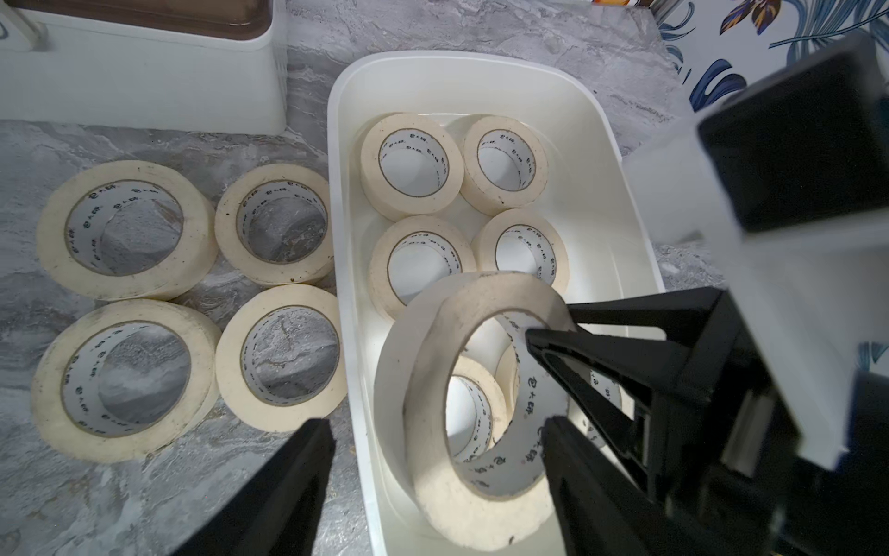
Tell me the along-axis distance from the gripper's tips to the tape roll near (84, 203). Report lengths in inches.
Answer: approx. 7.5 in
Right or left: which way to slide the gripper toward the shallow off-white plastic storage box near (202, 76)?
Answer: left
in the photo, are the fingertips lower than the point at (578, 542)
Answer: no
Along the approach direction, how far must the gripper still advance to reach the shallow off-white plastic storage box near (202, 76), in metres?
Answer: approx. 0.227 m
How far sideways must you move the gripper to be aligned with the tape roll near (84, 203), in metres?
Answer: left 0.296 m
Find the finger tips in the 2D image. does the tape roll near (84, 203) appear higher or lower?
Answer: higher
